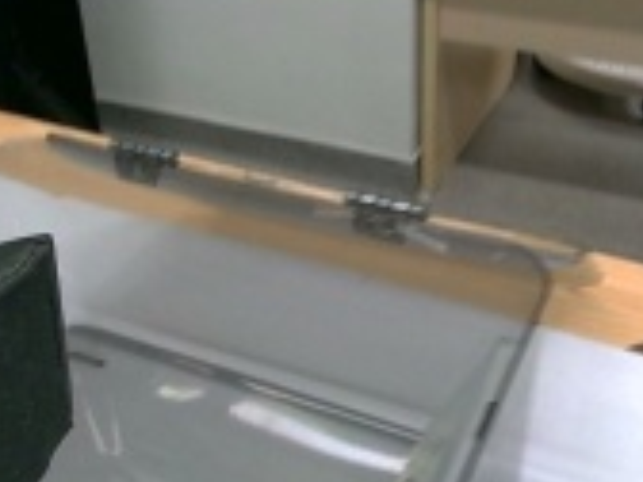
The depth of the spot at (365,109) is 1.6 meters.
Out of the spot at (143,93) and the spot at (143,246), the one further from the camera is the spot at (143,93).
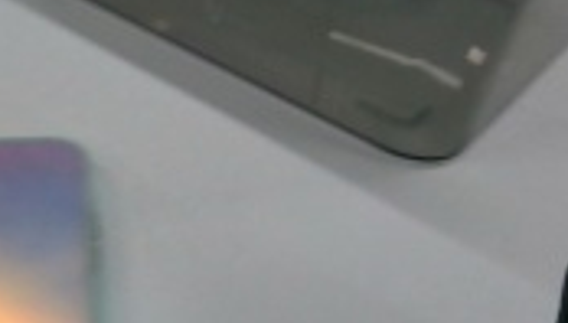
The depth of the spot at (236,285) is 0.2 meters.
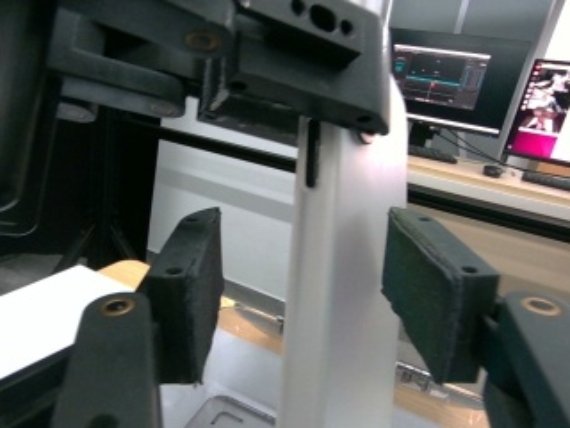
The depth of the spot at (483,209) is 1.0 meters.
